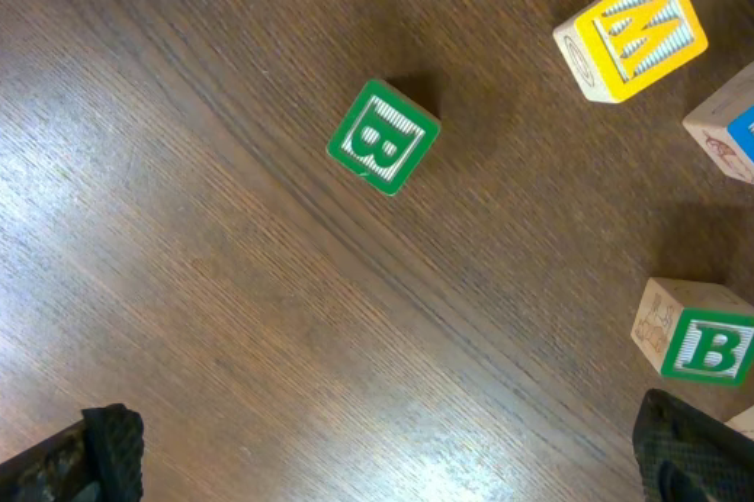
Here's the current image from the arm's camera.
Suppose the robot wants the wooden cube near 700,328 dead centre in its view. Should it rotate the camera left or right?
right

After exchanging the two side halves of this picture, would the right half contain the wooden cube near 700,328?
no

